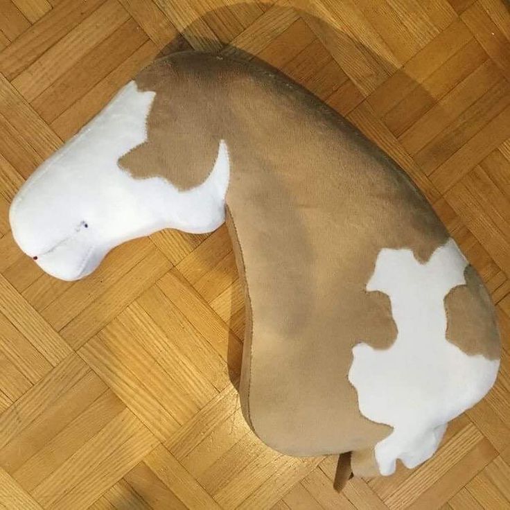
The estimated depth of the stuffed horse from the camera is 75.3 cm.
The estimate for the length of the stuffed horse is 39.0 cm.
